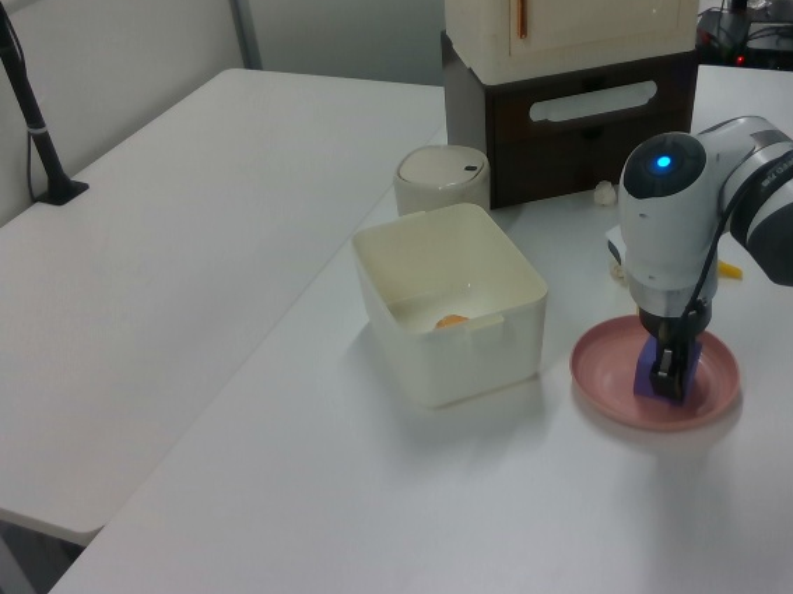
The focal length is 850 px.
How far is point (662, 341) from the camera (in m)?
0.888
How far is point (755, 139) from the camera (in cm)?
75.6
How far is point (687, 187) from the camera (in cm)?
71.1
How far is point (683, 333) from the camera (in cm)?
86.8
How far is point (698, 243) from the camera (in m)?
0.757
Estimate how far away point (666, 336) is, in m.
0.876
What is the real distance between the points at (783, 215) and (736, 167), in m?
0.069
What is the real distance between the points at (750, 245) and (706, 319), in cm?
14.1
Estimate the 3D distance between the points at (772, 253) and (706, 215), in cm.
6.3
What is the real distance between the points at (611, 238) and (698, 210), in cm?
16.2
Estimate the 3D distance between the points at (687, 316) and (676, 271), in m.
0.083
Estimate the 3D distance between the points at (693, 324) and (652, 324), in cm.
4.0
